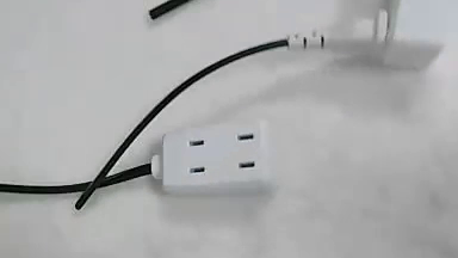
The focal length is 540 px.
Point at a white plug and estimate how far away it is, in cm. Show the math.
Pixel: (214, 158)
Edges: (151, 164), (269, 155)
Span in the image = sqrt((269 - 151)^2 + (164 - 155)^2) = 118 px
Real span ≈ 5.1 cm
Distance from the camera = focal length * real span / span in the image = 540 * 5.1 / 118 = 23.3 cm
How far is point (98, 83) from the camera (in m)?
0.25
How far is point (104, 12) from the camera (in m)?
0.25
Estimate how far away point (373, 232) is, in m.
0.20
